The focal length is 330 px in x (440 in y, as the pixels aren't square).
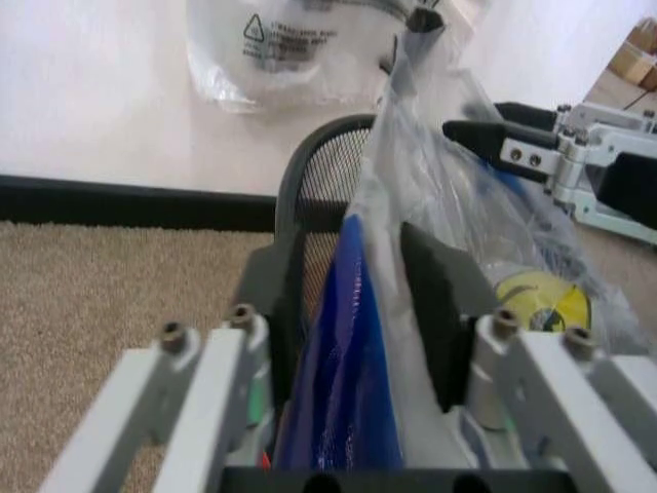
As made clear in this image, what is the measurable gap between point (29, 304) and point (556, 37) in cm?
72.4

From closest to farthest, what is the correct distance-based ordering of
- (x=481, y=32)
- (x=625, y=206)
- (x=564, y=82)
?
(x=625, y=206) → (x=481, y=32) → (x=564, y=82)

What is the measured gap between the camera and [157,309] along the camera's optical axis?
15.39 inches

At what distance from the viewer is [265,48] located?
0.310 metres

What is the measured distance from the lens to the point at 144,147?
384mm

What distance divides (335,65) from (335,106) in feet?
0.152

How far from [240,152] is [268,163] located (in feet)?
0.132

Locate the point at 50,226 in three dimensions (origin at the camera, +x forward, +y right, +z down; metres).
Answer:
(0.394, -0.333, -0.019)

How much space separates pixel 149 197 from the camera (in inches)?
16.48

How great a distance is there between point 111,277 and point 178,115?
0.542 feet

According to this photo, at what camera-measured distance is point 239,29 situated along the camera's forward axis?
0.957 feet

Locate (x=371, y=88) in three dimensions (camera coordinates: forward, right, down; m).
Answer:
(0.420, 0.055, -0.151)

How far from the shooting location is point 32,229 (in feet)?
1.263

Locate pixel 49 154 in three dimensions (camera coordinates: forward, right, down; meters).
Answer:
(0.358, -0.304, -0.076)

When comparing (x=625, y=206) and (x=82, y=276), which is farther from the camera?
(x=82, y=276)

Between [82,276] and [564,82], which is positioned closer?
[82,276]

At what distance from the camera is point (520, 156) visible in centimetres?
20.0

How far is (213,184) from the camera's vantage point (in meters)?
0.444

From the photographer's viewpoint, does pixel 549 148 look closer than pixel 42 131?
Yes

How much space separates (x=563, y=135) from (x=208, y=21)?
0.271 m

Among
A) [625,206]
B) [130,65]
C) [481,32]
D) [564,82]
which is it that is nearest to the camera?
[625,206]

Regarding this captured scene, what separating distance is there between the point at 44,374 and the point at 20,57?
0.224 meters

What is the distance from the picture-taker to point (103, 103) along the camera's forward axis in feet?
1.128
